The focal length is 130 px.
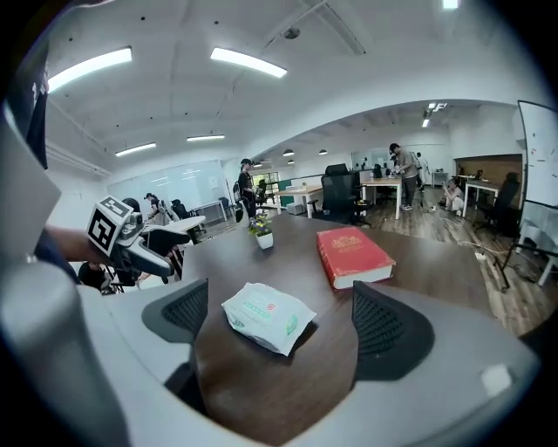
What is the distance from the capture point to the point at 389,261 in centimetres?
28.5

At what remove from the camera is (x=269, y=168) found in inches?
251.29

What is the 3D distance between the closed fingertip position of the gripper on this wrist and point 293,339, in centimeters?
19.3

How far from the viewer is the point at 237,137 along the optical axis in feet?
17.534

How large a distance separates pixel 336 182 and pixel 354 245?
1778 mm

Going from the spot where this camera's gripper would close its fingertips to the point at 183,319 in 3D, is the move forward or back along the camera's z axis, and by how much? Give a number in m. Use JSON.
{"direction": "back", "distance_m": 0.058}

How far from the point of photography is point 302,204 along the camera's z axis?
3.791m

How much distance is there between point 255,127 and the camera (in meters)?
4.402

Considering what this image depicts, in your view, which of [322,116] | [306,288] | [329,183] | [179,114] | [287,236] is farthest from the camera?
[179,114]

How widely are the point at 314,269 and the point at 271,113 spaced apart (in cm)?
474.2

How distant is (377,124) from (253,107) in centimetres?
456.9

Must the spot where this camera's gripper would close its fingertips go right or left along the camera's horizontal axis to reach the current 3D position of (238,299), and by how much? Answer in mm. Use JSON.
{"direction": "left", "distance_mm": 97}

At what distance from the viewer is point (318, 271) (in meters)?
0.395

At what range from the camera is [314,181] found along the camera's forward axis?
323.6 cm

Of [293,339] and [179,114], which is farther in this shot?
[179,114]

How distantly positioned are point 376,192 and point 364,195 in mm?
1396

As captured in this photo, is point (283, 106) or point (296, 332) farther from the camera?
point (283, 106)

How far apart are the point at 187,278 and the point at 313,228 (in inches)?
26.39

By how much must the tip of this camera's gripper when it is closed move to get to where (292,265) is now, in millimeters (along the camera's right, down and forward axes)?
(55, 115, 347)

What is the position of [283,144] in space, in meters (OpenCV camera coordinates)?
(0.162, -2.520, 4.112)

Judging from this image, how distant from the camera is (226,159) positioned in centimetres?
528.9

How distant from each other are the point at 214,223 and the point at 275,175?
3.788 m

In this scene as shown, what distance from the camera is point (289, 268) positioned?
442 millimetres

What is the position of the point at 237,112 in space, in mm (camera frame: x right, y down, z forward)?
(-1472, -3793, 3813)

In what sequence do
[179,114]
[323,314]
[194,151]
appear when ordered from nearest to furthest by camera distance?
[323,314]
[179,114]
[194,151]

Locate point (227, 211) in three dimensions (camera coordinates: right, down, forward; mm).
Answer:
(-2154, -304, 5342)

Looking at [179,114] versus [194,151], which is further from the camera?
[194,151]
